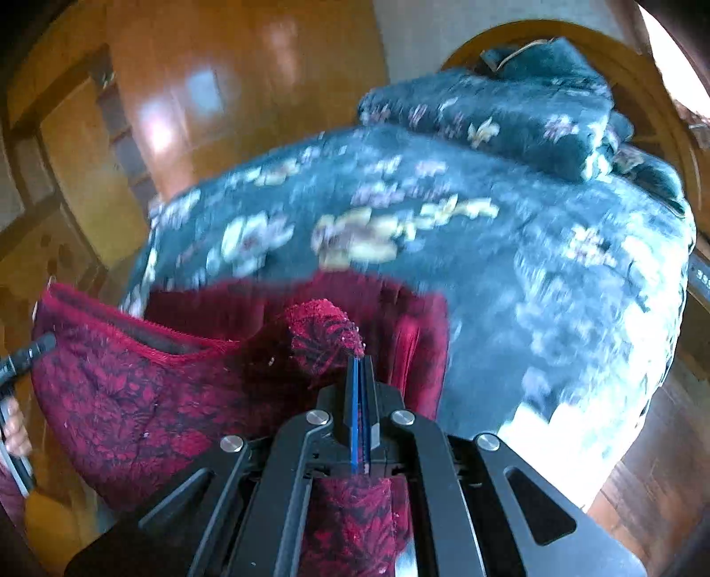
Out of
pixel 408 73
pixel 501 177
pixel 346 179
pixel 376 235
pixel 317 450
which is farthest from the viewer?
pixel 408 73

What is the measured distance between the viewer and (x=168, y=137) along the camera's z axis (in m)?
1.367

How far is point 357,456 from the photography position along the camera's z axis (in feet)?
0.229

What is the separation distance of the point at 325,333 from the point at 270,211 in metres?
0.523

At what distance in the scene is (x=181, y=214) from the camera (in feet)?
2.319

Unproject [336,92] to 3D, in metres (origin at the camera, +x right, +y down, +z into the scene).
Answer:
(-0.148, -1.671, 1.763)

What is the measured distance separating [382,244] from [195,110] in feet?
6.449

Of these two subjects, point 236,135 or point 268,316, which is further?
point 236,135

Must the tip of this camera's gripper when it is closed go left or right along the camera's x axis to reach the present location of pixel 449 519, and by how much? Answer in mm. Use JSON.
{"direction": "right", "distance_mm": 19}

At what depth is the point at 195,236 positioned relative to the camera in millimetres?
585

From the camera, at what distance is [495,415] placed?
19.8 cm

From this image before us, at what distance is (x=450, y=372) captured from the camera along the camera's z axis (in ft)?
0.787

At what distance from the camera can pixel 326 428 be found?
0.077 metres

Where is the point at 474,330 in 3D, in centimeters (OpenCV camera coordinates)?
(12.6, 3.6, 26.5)

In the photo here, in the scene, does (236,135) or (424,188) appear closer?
(424,188)

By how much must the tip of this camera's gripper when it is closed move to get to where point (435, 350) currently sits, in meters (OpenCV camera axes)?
(0.069, 0.011, 0.097)

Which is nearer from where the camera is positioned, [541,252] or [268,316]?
[268,316]

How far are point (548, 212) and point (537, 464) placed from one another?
425 millimetres

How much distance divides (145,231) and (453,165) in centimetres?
266.1

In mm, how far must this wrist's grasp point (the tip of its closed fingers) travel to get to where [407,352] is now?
98

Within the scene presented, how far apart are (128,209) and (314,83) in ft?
6.557

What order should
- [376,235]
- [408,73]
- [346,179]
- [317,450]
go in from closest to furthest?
1. [317,450]
2. [376,235]
3. [346,179]
4. [408,73]

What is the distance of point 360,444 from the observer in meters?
0.074

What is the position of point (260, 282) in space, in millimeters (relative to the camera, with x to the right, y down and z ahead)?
(-144, -22, 401)

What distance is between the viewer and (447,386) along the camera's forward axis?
23.0 cm

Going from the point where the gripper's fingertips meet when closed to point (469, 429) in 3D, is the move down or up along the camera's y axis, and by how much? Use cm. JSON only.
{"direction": "down", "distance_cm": 7.6}

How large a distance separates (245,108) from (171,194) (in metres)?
0.852
